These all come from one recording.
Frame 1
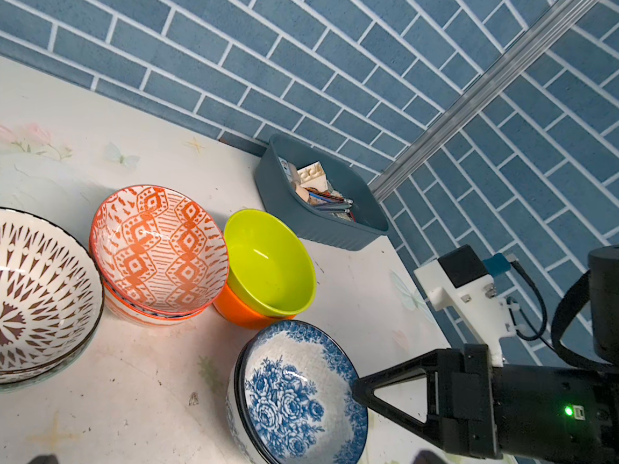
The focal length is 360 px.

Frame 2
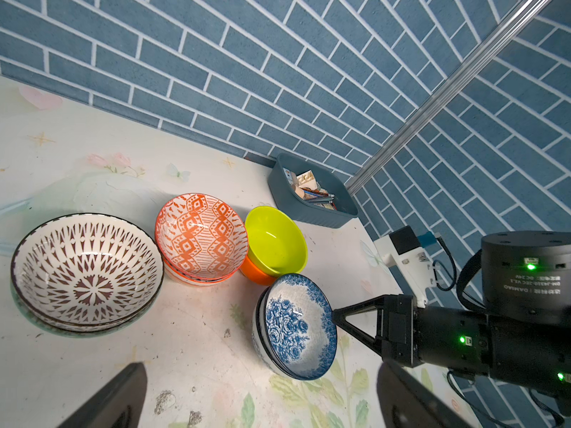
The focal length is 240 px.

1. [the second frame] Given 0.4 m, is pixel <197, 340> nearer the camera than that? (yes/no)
Yes
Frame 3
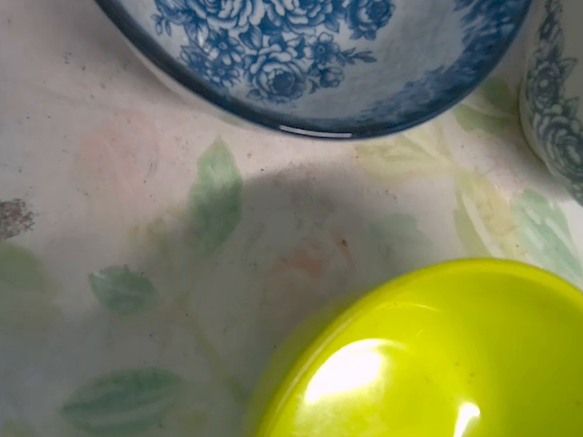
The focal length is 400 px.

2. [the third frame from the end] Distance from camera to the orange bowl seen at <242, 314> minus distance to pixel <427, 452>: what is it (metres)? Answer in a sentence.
The camera's distance to the orange bowl seen at <242, 314> is greater than its distance to pixel <427, 452> by 0.240 m.
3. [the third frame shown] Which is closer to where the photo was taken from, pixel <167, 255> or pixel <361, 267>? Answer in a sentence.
Of pixel <167, 255> and pixel <361, 267>, the one in front from the camera's view is pixel <167, 255>.
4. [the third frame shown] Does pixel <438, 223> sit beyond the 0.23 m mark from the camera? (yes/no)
No
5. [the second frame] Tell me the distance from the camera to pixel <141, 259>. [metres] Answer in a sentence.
From where the picture was taken, pixel <141, 259> is about 0.249 m away.
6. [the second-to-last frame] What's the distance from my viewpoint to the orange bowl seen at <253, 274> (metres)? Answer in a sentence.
As far as I can tell, the orange bowl seen at <253, 274> is 0.345 m from the camera.
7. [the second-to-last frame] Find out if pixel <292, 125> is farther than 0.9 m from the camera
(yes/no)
No
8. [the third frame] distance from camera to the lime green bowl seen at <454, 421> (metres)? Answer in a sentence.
The range from the camera to the lime green bowl seen at <454, 421> is 0.141 m.
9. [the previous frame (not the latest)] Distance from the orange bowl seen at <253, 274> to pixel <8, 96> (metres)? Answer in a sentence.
The Euclidean distance from pixel <8, 96> to the orange bowl seen at <253, 274> measures 0.435 m.
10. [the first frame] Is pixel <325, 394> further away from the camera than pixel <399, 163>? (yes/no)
No
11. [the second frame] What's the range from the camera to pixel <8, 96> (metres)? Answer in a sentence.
The depth at pixel <8, 96> is 0.319 m.
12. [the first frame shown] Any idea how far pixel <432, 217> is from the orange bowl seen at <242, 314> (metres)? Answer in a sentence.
The distance separating pixel <432, 217> and the orange bowl seen at <242, 314> is roughly 0.576 m.
